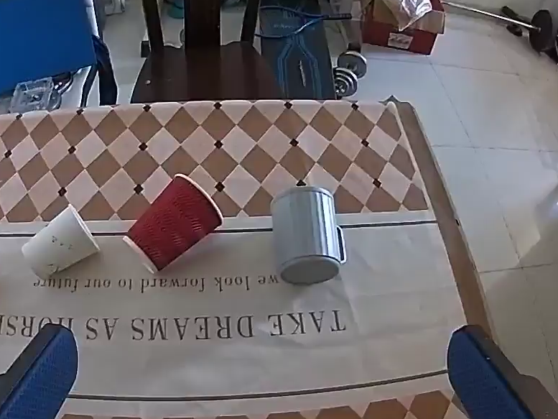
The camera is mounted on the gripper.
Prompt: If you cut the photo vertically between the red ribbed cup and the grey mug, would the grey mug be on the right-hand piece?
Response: yes

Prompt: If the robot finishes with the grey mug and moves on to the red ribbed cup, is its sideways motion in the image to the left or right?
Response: left

